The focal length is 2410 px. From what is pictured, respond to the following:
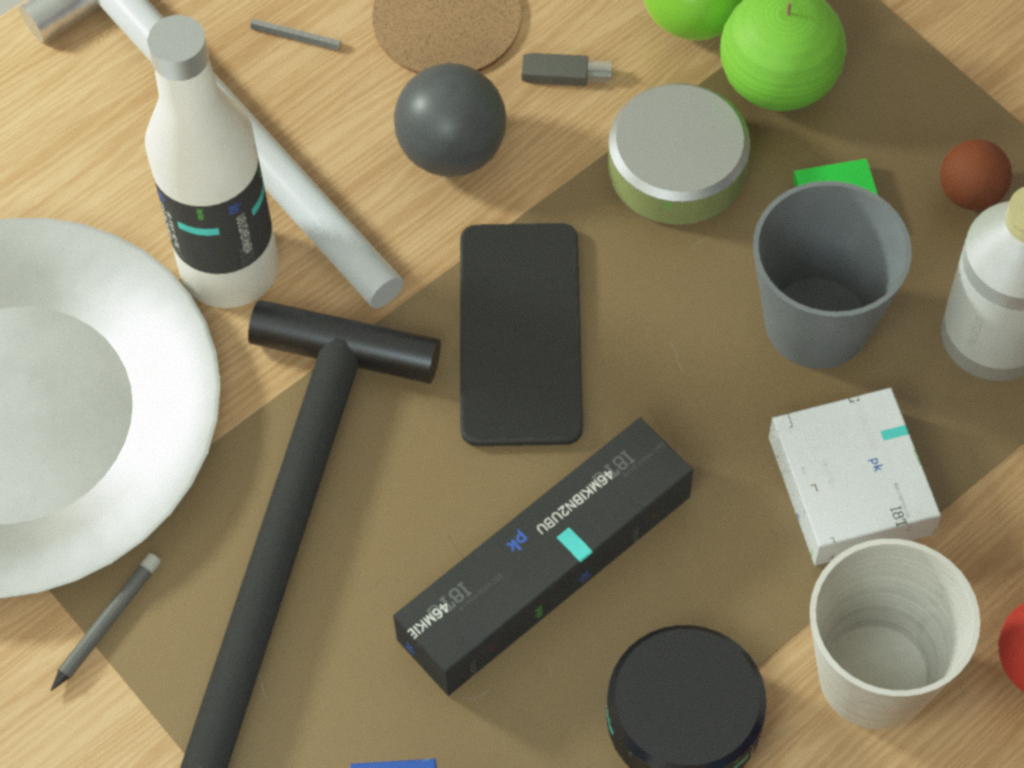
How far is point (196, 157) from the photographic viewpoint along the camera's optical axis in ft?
4.283

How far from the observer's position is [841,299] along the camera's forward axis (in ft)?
4.691

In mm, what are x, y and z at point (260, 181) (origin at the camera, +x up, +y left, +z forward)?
(115, 143, 1364)

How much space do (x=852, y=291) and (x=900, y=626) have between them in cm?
21.6

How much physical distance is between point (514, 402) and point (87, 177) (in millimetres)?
310

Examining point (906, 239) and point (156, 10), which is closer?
point (906, 239)

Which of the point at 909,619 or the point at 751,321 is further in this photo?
the point at 751,321

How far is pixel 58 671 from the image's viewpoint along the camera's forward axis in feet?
4.347

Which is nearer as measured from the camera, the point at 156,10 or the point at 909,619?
the point at 909,619

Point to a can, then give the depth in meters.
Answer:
(685, 701), 1.282 meters

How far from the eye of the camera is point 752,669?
1.289 metres

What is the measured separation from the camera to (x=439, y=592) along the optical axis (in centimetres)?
130.9

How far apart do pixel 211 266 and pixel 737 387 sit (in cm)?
31.4

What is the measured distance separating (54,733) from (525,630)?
0.867 feet

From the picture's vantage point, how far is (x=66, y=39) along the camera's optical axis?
60.36 inches

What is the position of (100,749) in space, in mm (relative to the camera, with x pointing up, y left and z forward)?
(-199, 224, 1312)

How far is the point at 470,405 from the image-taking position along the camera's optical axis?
4.580 feet

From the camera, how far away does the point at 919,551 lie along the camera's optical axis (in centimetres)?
126.7
